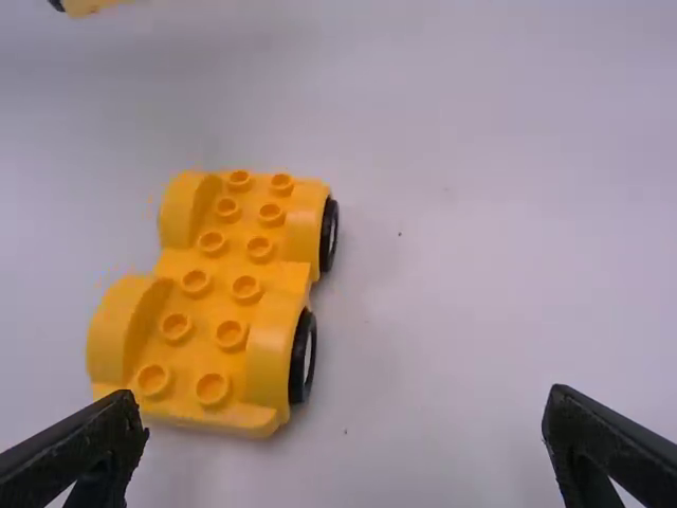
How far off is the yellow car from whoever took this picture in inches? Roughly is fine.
5
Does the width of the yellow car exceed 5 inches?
No.
